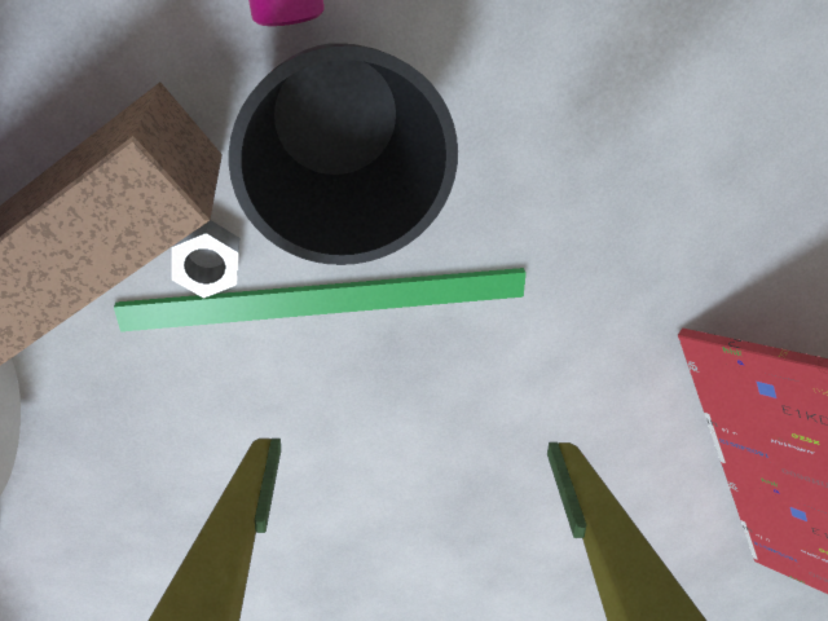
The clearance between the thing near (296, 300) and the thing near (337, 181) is 0.038 metres.
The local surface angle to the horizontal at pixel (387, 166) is 77 deg.
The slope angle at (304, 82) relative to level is 0 deg.
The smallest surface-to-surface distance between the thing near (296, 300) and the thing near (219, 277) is 0.005 metres.
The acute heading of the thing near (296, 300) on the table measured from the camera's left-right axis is 0 deg.
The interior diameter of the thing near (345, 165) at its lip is 0.048 metres.
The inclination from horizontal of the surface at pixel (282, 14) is 7 deg.
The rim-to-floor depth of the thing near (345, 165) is 0.035 metres.
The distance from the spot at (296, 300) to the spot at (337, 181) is 0.047 metres.
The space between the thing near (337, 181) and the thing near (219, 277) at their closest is 0.028 metres.
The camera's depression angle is 55 deg.
